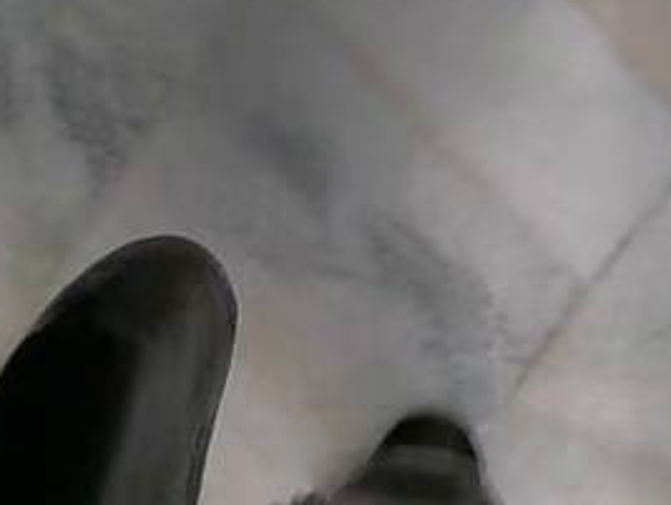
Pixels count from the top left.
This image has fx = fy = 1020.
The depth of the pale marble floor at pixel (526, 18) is 59.9 centimeters.
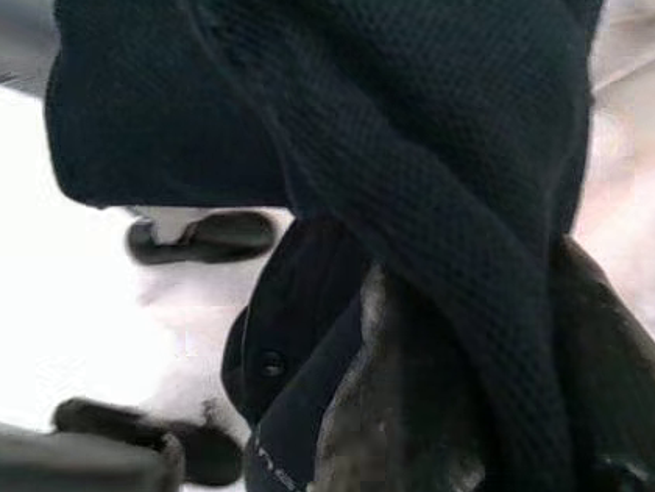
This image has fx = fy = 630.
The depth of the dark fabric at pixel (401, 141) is 6.0 centimeters.
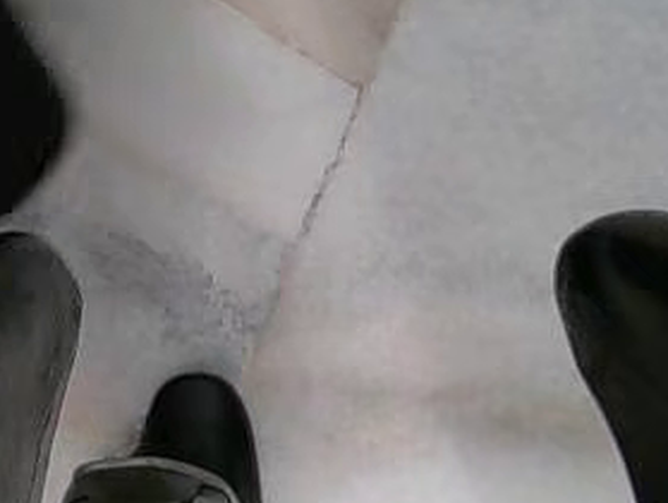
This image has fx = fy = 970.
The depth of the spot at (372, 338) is 61.9 centimeters.
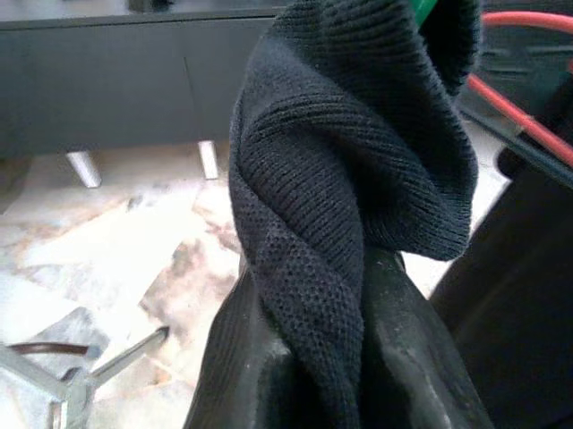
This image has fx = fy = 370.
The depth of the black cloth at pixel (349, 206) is 6.2 centimeters.
